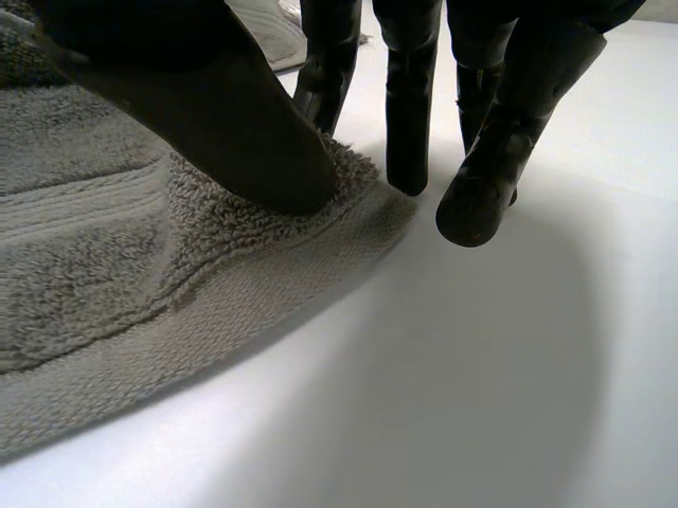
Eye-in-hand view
[INFO] sensor-to-point (641, 22) distance (m): 0.523
